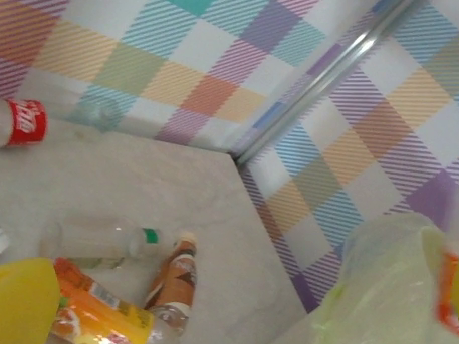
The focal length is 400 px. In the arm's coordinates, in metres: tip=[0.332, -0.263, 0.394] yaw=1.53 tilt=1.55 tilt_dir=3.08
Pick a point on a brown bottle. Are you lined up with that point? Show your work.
Brown bottle: pixel (172, 274)
Going straight down, the gripper lands: below the image
Gap right in the image: about 0.134 m
Gap up in the image: about 0.287 m
Image right, in the arm's axes = (cos(yaw), sin(yaw)) = (cos(1.53), sin(1.53)) = (0.041, 0.999)
Image up, in the arm's axes = (-sin(yaw), cos(yaw)) = (-0.999, 0.041)
Move = gap right * image right + gap up * image up = 0.134 * (0.041, 0.999) + 0.287 * (-0.999, 0.041) = (-0.281, 0.146) m
Goal = tip + move = (0.332, -0.263) + (-0.281, 0.146) = (0.051, -0.117) m
Length of the move = sqrt((-0.281)^2 + 0.146^2) = 0.317 m
Lined up (within 0.02 m)? 0.317 >= 0.02, so no
